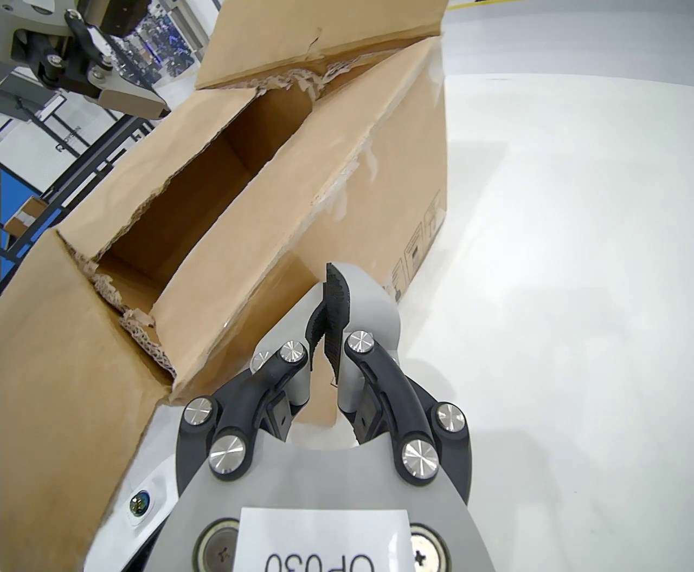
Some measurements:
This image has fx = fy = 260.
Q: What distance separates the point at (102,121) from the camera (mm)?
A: 2834 mm, roughly.
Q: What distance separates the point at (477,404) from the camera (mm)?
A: 183 mm, roughly.
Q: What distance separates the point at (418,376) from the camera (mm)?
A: 210 mm, roughly.
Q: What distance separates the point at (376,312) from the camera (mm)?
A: 95 mm, roughly.
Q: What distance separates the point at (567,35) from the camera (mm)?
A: 1267 mm, roughly.
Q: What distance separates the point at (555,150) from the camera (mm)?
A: 259 mm, roughly.
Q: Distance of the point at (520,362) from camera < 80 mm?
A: No
